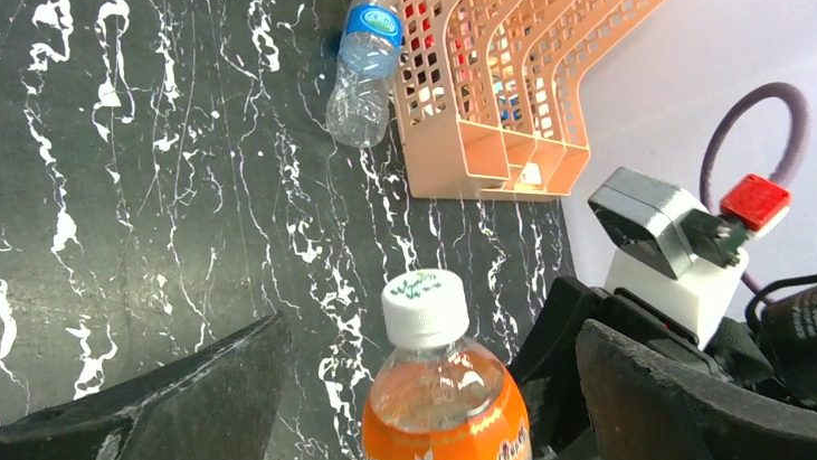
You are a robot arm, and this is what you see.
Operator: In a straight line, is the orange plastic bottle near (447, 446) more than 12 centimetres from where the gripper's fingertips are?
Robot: No
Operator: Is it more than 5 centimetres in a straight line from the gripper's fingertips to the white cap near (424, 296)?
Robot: No
